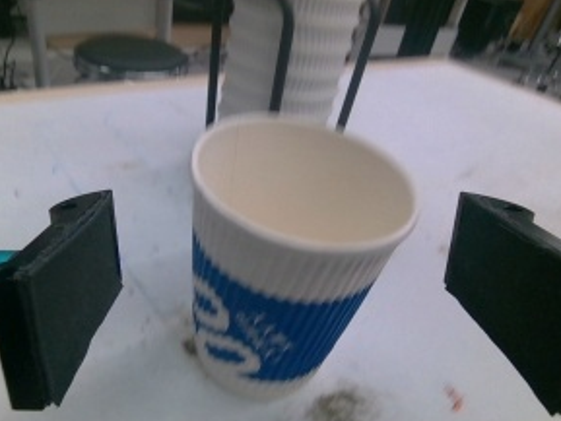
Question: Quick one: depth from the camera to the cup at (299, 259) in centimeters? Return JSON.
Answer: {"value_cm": 11.5}

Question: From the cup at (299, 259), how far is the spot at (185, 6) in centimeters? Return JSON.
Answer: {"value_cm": 278.6}

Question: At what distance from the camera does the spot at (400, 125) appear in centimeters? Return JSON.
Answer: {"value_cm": 45.2}

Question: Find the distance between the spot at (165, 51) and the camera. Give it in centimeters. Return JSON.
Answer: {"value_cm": 119.4}

